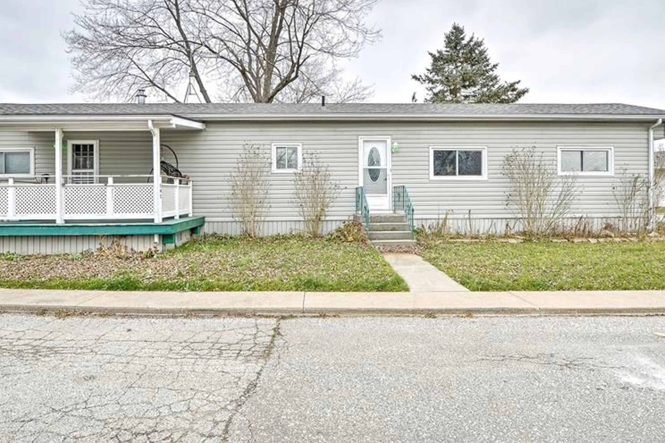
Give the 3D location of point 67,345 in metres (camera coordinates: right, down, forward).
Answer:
(-2.77, 1.28, 4.34)

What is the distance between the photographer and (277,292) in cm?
637

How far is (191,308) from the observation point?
5.56 metres

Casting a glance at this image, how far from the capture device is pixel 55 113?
34.0 ft

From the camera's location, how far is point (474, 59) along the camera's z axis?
33.7 meters

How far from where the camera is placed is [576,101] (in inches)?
1521

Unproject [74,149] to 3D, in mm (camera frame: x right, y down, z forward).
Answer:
(-7416, -2059, 11588)

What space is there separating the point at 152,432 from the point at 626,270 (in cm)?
810

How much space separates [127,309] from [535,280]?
6.11 meters

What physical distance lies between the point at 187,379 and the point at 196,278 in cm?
365

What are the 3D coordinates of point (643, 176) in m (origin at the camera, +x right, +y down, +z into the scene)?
(8.83, -1.35, 12.84)

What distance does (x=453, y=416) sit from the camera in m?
3.04

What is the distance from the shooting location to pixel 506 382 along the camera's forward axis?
3641 mm

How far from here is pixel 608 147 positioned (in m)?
12.8

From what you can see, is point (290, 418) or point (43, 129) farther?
point (43, 129)

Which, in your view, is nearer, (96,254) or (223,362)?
(223,362)

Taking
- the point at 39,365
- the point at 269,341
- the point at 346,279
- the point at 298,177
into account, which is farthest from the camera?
the point at 298,177

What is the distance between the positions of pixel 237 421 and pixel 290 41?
23.1 meters

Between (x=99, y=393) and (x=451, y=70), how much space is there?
3550 cm

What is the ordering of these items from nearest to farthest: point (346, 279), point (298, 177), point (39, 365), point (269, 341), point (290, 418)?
point (290, 418), point (39, 365), point (269, 341), point (346, 279), point (298, 177)

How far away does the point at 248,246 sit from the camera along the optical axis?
10233mm

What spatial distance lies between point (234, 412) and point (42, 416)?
130 cm

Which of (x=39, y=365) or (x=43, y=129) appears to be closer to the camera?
(x=39, y=365)
